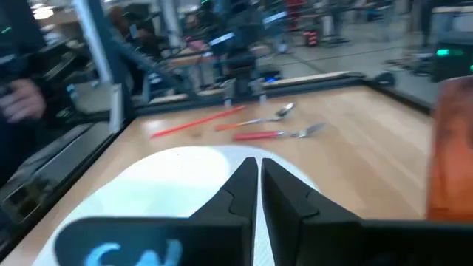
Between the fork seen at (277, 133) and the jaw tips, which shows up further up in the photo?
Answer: The fork seen at (277, 133) is further up in the photo.
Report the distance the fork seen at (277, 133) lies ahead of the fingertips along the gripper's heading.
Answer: 38.3 cm ahead.
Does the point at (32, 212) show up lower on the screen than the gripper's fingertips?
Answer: Yes.
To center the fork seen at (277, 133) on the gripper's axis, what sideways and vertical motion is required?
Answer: The gripper should go 7.7 cm right and 12.7 cm down.
